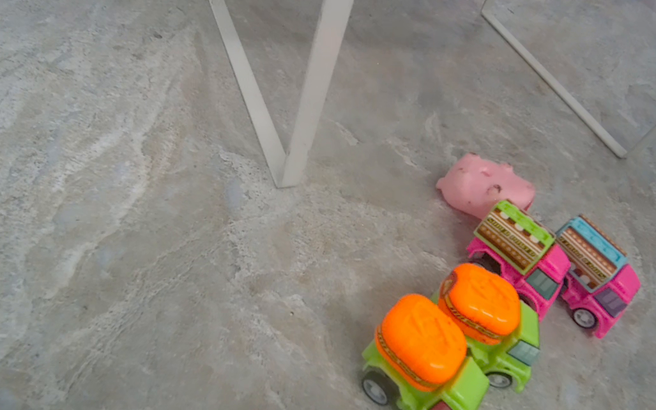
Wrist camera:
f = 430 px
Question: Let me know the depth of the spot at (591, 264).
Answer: Roughly 215 mm

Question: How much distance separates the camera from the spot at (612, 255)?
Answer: Roughly 220 mm

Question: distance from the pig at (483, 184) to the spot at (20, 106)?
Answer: Roughly 247 mm

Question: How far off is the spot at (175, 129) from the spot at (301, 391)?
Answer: Roughly 146 mm

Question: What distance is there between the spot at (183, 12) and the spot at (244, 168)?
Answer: Roughly 148 mm

